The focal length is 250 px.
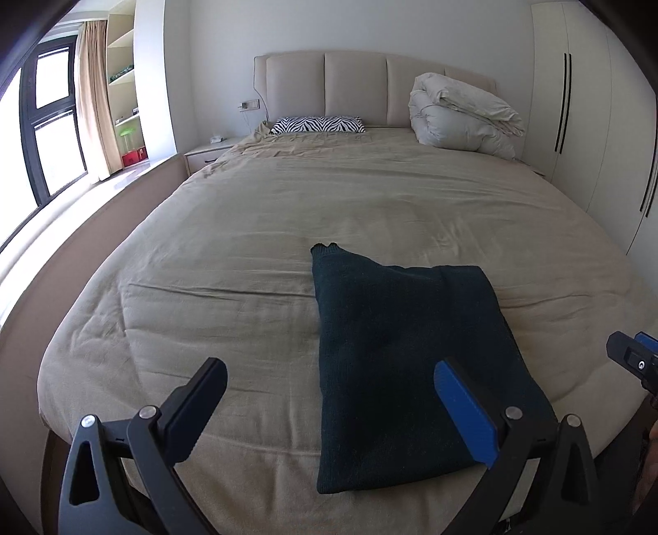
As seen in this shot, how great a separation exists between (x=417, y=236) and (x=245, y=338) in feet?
1.112

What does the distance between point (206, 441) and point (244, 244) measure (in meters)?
0.319

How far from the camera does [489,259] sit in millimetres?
390

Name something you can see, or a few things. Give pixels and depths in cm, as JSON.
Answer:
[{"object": "bed", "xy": [230, 230], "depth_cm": 45.0}]

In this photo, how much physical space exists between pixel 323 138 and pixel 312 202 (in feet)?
2.827

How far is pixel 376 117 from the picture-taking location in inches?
58.69

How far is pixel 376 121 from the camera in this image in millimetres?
1514

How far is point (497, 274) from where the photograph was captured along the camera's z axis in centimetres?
36.2

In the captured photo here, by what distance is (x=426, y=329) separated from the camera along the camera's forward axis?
0.801 feet

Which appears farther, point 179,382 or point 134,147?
point 134,147

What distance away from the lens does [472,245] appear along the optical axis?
42.3 cm

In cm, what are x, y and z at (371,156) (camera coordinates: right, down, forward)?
(16.4, -49.2, 86.7)

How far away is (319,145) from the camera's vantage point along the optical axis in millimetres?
1024

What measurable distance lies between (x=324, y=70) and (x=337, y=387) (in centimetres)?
192.1

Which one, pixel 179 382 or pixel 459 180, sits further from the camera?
pixel 459 180

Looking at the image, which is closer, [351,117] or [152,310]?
[152,310]

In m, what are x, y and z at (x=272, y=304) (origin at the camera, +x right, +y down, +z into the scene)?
(-0.071, 0.024, 0.313)

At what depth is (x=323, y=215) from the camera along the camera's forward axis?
492 mm
